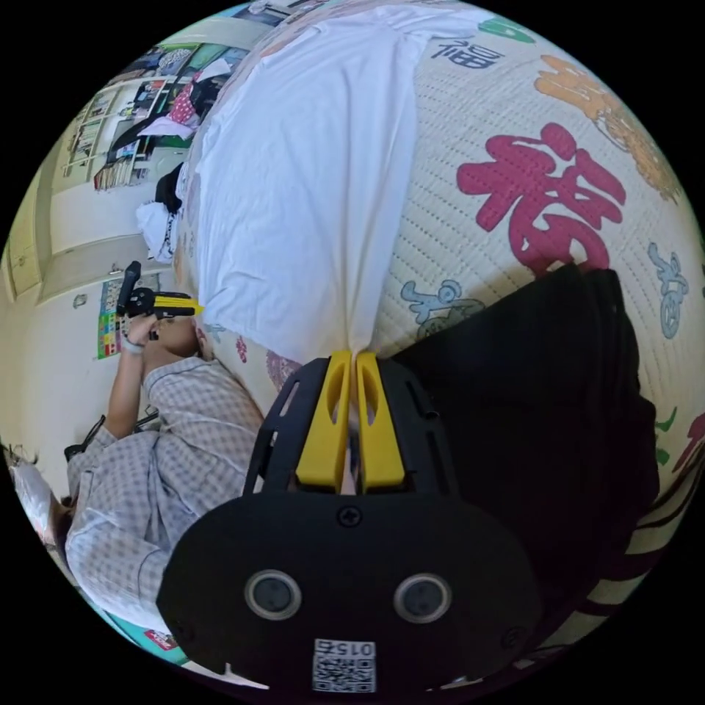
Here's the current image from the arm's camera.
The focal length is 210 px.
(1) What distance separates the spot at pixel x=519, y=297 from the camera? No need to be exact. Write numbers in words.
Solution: Ninety-eight millimetres
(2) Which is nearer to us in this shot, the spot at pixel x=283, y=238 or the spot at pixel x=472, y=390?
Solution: The spot at pixel x=472, y=390
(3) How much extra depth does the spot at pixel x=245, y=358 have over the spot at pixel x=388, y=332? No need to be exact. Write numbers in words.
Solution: One hundred seventy-nine millimetres
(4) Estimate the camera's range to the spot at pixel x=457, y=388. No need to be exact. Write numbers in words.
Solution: One hundred thirty-seven millimetres
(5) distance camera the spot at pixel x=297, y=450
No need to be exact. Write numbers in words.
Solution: Sixty-seven millimetres
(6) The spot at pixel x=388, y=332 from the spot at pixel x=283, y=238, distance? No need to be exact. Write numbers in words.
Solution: One hundred fifty-two millimetres
